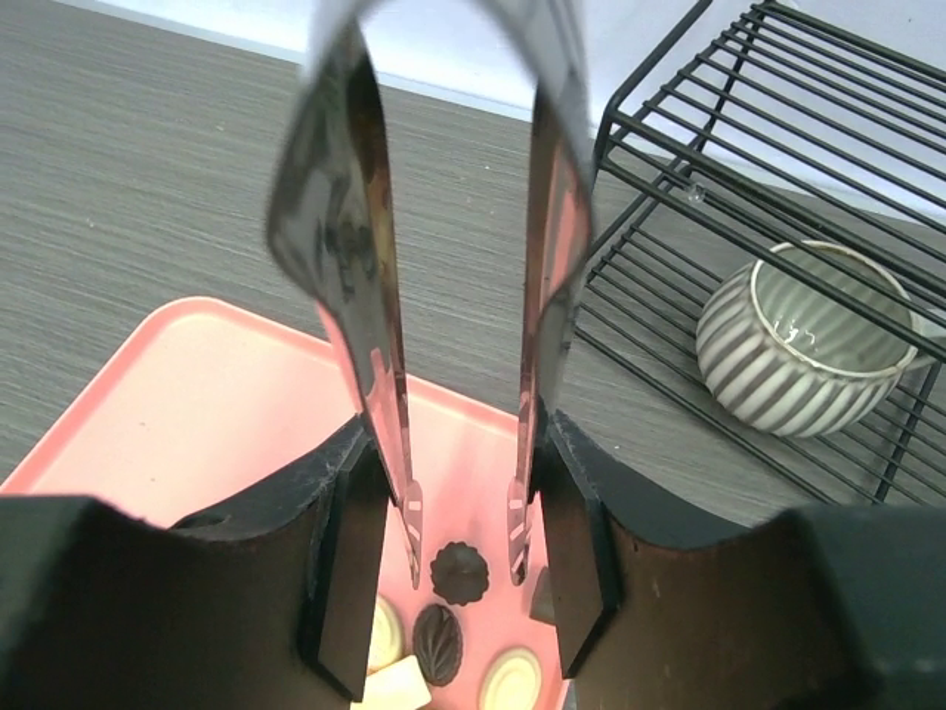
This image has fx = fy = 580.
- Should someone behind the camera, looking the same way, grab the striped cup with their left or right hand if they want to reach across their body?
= left
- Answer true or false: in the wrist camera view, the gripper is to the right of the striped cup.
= false
